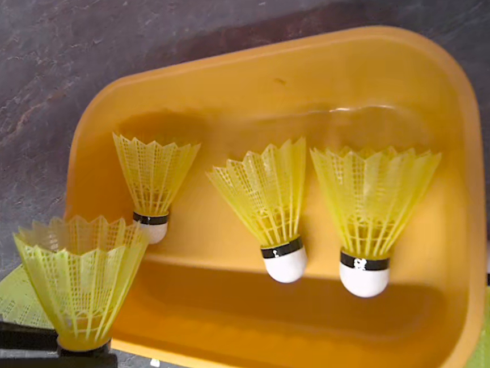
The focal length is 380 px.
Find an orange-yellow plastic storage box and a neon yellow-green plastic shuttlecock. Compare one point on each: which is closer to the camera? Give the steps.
Orange-yellow plastic storage box: pixel (359, 88), depth ≈ 22.8 cm
Neon yellow-green plastic shuttlecock: pixel (80, 258), depth ≈ 17.6 cm
Comparison: 17.6 < 22.8
Closer to the camera: neon yellow-green plastic shuttlecock
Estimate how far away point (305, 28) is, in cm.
27.3
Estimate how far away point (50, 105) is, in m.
0.399
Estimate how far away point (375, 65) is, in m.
0.203
